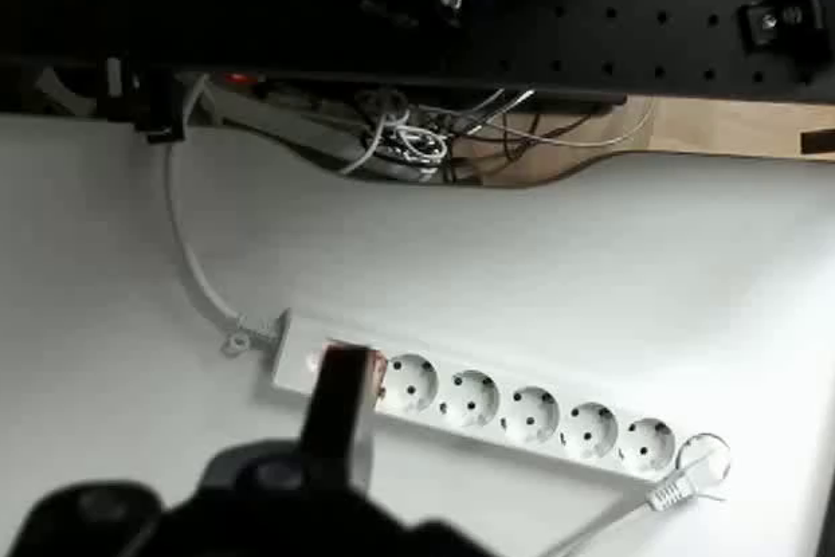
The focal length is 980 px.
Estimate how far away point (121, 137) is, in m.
0.62
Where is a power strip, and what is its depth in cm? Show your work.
Location: (454, 393)
Endpoints: (278, 349), (678, 449)
Size in pixels = √((678 - 278)² + (449 - 349)²) = 412 px
Real size ≈ 27.6 cm
Distance from the camera = focal length · real size / size in pixels = 980 · 27.6 / 412 = 65.7 cm
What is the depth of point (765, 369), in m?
0.71
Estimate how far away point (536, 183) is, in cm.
66.7
